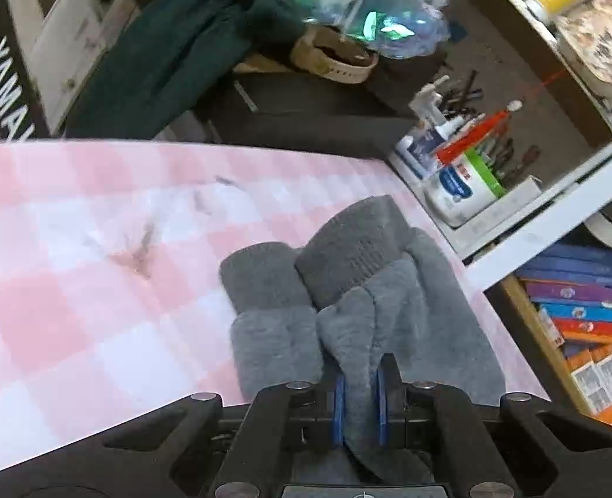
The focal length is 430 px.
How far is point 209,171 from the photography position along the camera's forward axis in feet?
0.73

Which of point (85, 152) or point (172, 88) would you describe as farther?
point (172, 88)

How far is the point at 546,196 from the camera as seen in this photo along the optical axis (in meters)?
0.55

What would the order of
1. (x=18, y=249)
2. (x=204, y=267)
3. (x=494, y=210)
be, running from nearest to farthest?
1. (x=18, y=249)
2. (x=204, y=267)
3. (x=494, y=210)

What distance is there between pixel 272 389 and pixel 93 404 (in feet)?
0.17

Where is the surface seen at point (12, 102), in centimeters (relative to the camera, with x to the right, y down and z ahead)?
(-55.6, -26.9, 64.0)

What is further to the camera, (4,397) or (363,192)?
(363,192)

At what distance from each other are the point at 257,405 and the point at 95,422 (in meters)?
0.05

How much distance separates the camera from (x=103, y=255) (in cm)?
13.9

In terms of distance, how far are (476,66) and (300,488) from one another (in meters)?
0.88

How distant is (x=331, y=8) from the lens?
0.32 m

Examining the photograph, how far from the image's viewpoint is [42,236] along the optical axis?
0.12m

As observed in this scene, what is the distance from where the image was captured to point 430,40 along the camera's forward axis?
0.39 m

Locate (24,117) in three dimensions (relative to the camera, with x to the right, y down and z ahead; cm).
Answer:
(-51.8, -23.5, 64.2)

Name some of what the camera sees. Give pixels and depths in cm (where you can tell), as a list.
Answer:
- table (45, 278): 11.6 cm
- green cloth (173, 45): 29.7 cm
- grey garment (365, 301)

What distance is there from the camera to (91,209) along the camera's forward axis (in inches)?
5.71

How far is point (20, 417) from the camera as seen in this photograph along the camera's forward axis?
8.6 cm

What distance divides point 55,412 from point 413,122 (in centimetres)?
55.0
